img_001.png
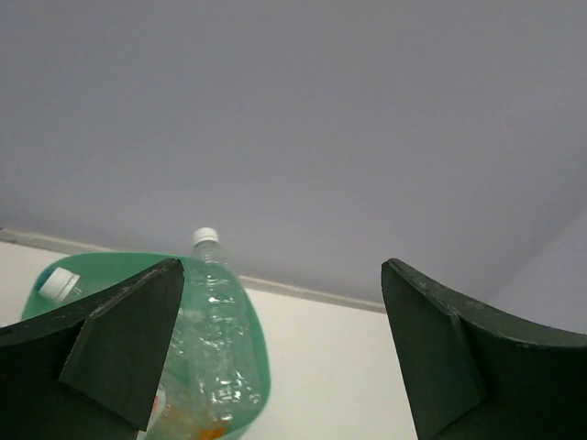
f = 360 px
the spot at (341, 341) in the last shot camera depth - 0.773 m
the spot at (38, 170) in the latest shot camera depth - 0.618 m
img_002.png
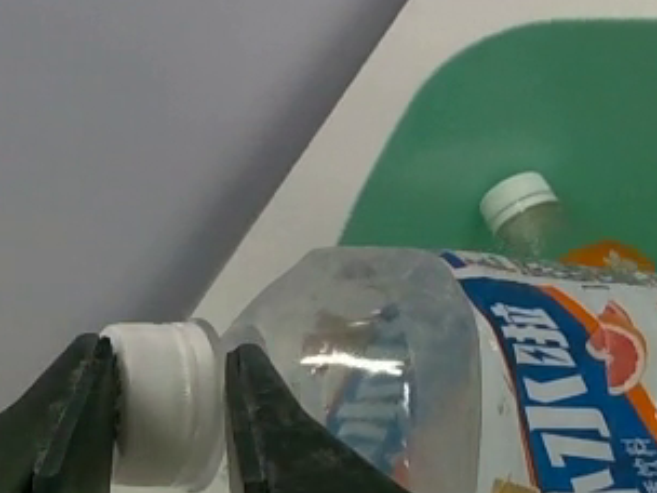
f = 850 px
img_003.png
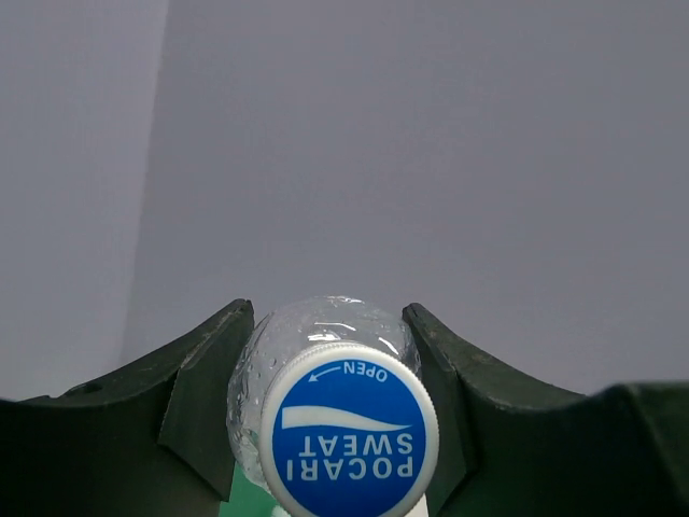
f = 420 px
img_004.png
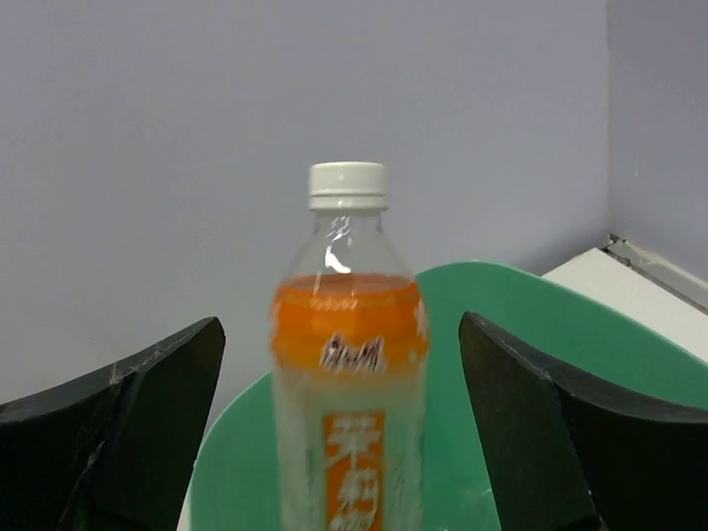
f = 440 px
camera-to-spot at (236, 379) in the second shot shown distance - 0.128 m
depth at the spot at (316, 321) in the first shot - 0.792 m
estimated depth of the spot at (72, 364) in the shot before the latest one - 0.622 m
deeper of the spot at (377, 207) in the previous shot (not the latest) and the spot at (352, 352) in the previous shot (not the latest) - the spot at (377, 207) in the previous shot (not the latest)
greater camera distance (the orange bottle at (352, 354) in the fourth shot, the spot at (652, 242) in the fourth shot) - the spot at (652, 242) in the fourth shot
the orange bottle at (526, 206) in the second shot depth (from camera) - 0.368 m
